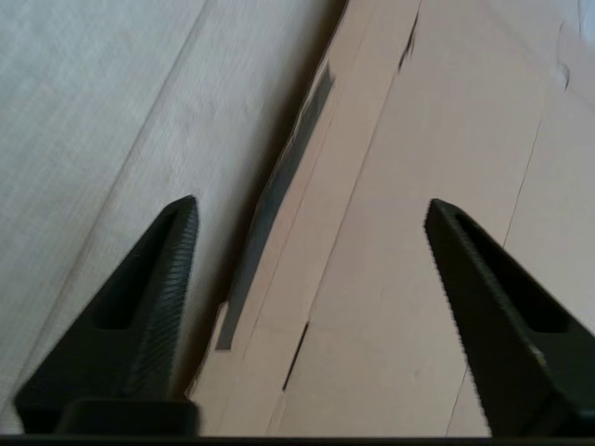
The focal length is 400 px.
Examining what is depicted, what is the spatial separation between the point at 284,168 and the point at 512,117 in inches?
6.82

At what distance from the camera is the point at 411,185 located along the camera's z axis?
0.240 meters

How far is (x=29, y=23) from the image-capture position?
0.125 metres

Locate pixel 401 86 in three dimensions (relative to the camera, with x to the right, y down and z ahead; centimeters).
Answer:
(6.0, -7.9, 23.4)

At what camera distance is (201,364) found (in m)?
0.189

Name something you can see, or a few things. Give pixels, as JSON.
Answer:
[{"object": "lid", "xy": [440, 248]}]

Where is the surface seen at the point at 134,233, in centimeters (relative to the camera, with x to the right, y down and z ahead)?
(-6.7, 0.4, 16.1)

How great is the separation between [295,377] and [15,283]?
0.448 ft

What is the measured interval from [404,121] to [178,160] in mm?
135

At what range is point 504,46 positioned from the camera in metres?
0.270

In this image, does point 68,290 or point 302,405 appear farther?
point 302,405

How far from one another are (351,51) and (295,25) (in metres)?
0.034

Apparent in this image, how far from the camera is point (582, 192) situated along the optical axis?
0.301 meters

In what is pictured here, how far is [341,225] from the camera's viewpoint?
21.9 cm

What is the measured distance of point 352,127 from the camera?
219mm

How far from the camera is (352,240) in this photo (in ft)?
0.731

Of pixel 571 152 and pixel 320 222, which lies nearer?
pixel 320 222
